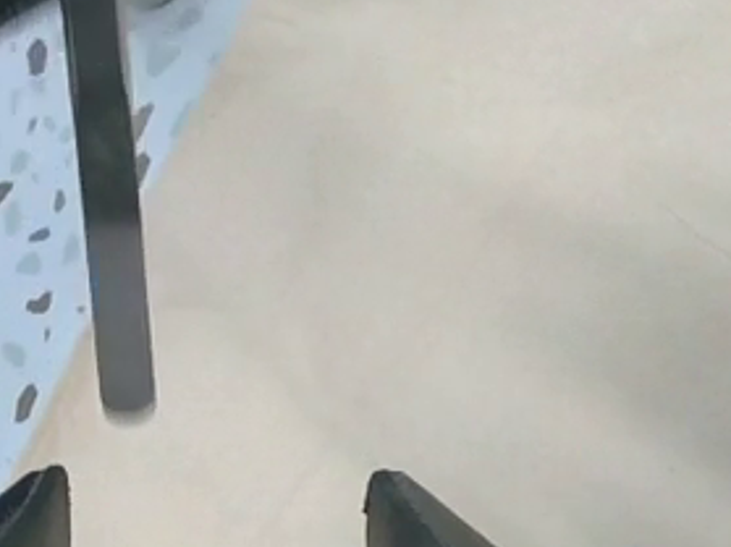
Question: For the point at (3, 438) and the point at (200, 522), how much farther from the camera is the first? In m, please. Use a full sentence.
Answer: The depth gap between the point at (200, 522) and the farther point at (3, 438) is 0.090 metres.

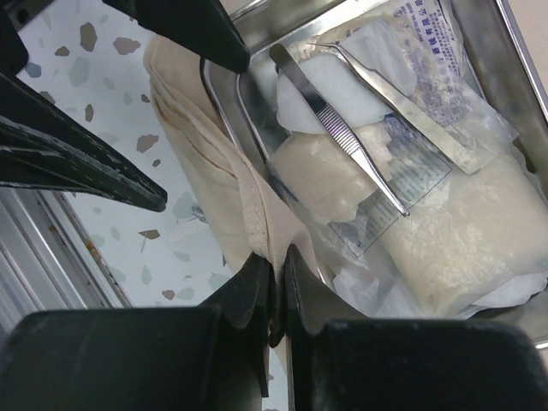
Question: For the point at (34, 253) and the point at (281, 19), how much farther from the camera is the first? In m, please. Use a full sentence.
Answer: The depth gap between the point at (281, 19) and the farther point at (34, 253) is 0.067 metres.

